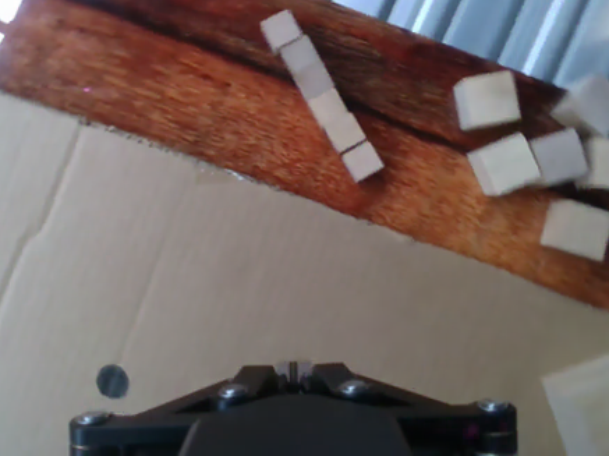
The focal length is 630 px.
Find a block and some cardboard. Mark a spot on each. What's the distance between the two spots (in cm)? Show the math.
Block: at (577, 226), depth ≈ 39.7 cm
Cardboard: at (60, 258), depth ≈ 41.6 cm
Difference in the image plane ≈ 33.3 cm
Depth difference = 41.6 - 39.7 = 1.9 cm
Straight-line distance = √(difference in the image plane² + depth difference²) = √(33.3² + 1.9²) = 33.4 cm
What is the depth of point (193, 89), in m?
0.43
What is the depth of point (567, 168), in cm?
39.6
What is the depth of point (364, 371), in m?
0.41
